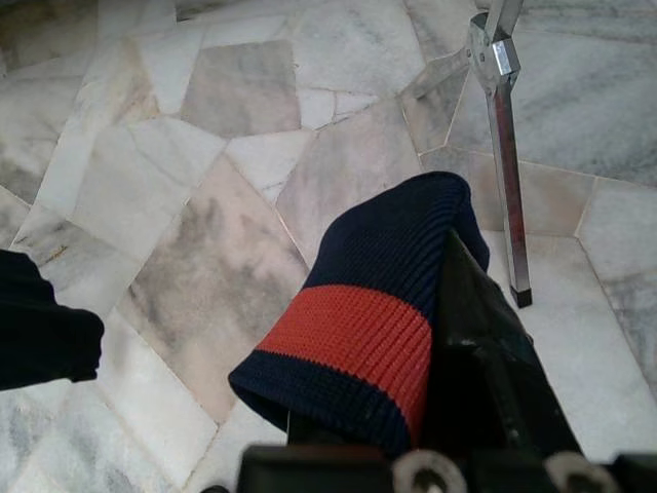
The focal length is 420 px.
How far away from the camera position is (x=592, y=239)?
0.650 metres

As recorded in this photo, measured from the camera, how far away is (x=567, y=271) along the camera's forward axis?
64.2cm

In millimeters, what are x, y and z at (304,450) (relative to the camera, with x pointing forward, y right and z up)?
(57, -4, -28)

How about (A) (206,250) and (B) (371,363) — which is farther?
(A) (206,250)

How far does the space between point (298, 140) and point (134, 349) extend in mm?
507

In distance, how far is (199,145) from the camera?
0.893 metres

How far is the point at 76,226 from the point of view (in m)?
0.897

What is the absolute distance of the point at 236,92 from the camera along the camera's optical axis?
917 millimetres

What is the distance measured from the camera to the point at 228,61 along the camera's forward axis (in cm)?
95.2

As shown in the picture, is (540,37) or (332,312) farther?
(540,37)

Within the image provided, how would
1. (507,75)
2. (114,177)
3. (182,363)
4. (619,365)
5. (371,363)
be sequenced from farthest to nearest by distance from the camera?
(114,177) → (182,363) → (619,365) → (507,75) → (371,363)

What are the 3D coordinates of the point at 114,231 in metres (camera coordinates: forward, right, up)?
(0.871, -0.454, 0.025)

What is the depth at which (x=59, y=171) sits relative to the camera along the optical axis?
0.959m

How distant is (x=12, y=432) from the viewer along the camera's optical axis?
2.502 ft

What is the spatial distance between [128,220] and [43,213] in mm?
230

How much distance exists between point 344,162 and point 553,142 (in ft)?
1.212

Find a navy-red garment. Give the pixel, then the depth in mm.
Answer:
(359, 328), 59 mm

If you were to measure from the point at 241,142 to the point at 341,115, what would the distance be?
0.215 meters
